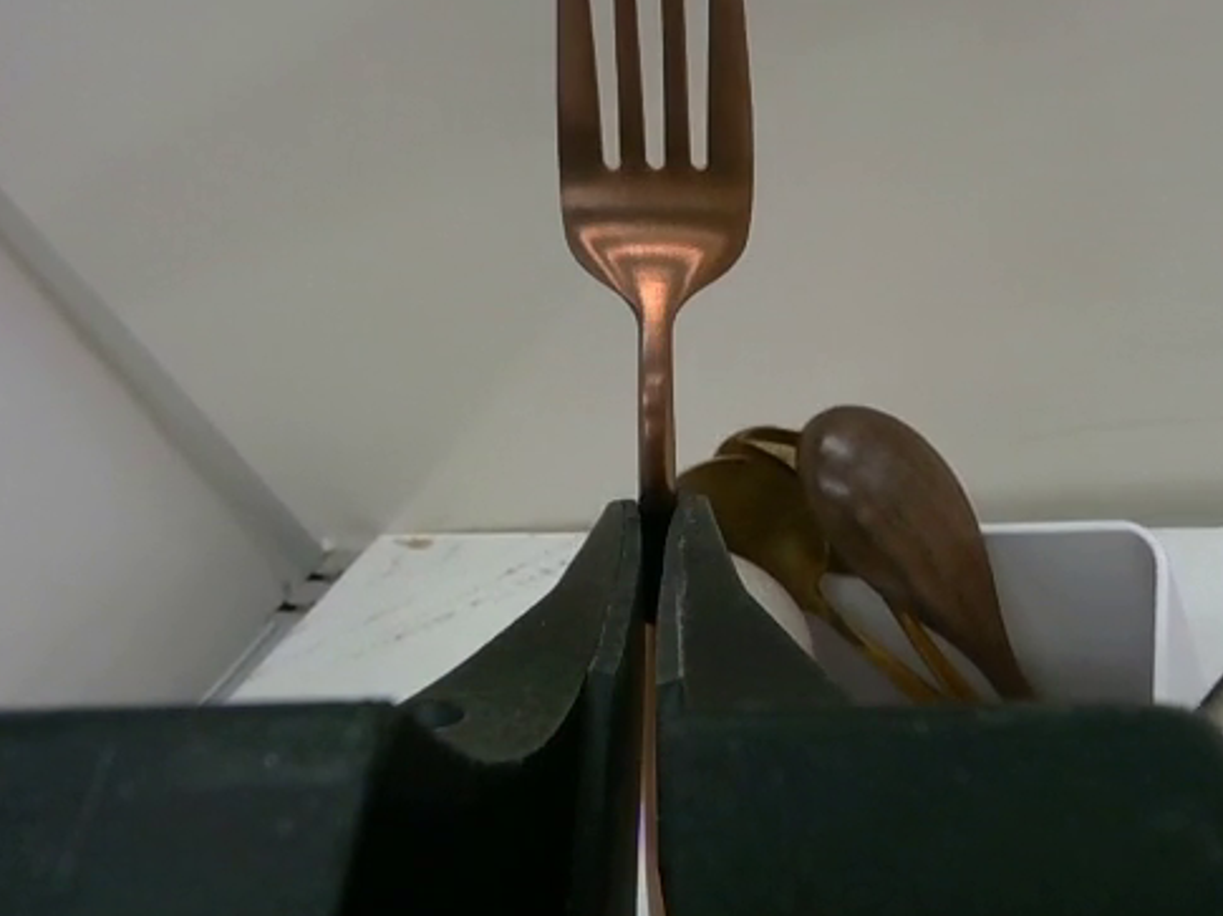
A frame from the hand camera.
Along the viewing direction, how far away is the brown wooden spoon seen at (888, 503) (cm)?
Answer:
Close to 20.7cm.
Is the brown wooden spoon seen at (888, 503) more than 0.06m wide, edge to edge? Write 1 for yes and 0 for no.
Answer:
0
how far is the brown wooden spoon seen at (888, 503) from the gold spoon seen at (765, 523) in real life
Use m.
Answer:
Somewhere around 0.029m.
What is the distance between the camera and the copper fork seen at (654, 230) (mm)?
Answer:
Somewhere near 130mm.
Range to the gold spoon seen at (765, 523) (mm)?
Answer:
Roughly 221mm from the viewpoint.
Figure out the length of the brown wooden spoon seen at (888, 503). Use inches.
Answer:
around 2.7in
